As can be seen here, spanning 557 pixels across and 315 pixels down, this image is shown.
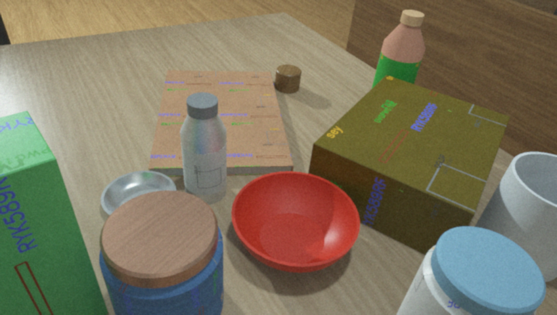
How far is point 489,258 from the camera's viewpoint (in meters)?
0.247

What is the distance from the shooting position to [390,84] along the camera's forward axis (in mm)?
539

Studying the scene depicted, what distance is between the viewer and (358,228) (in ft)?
1.233

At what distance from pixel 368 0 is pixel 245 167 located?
0.745 m

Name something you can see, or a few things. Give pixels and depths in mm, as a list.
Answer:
- bottle (204, 149): 390 mm
- cylinder (288, 79): 631 mm
- box (411, 160): 407 mm
- book (238, 113): 564 mm

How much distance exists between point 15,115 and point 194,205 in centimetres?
13.1

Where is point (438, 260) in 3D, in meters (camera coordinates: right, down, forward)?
(0.098, 0.064, 0.244)

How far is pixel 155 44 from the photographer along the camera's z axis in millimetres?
754

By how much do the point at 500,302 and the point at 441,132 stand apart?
10.39 inches

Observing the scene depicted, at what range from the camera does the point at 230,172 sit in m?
0.478

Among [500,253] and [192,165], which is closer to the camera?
[500,253]

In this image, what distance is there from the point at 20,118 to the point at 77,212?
185mm

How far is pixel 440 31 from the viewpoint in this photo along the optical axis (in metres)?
0.871

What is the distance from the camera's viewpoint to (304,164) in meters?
0.508

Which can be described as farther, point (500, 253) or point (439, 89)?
point (439, 89)

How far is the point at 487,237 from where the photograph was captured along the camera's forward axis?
0.260 m

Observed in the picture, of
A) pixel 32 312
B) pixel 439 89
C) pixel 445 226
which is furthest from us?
pixel 439 89

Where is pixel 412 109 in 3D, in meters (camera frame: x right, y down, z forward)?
(0.166, -0.060, 0.490)
